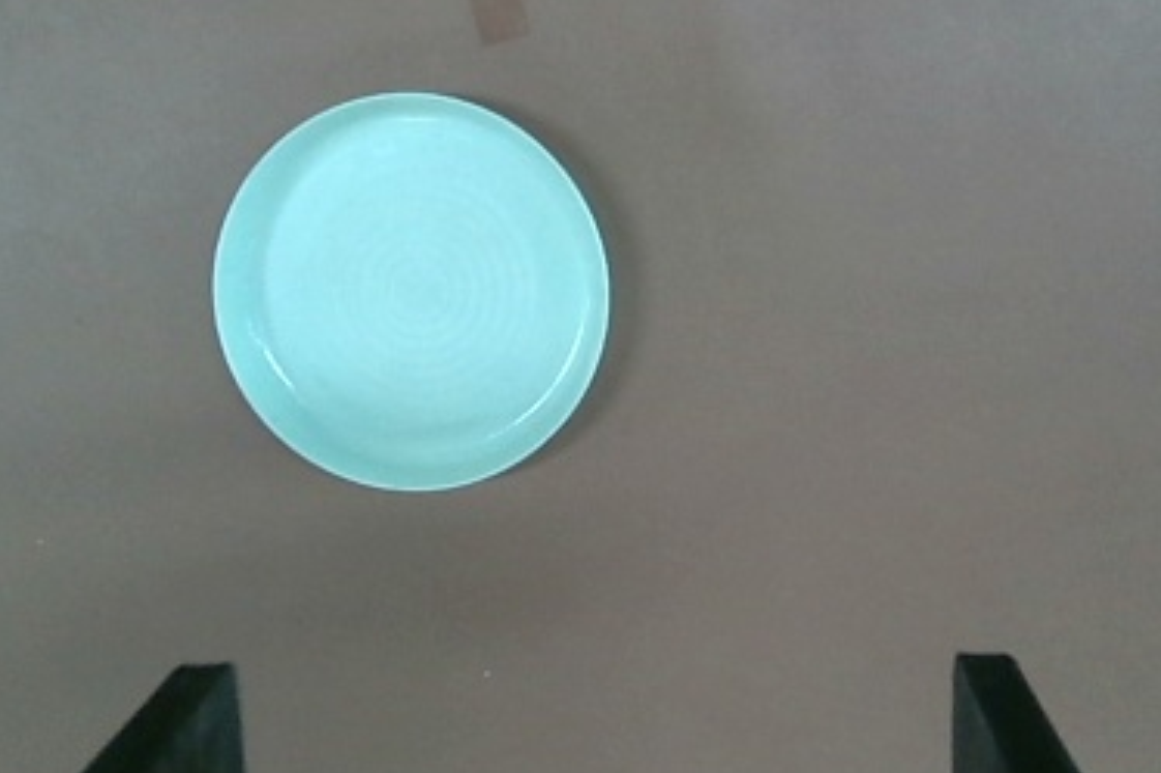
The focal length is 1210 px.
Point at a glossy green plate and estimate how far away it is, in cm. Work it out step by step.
Pixel: (411, 262)
Opposite edges: (411, 94), (411, 488)
Apparent size = 488 − 94 = 394 px
Real size ≈ 18.5 cm
Distance = focal length × real size / apparent size = 1210 × 18.5 / 394 = 56.8 cm
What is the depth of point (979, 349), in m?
0.559
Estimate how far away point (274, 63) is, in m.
0.565
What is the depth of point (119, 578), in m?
0.585
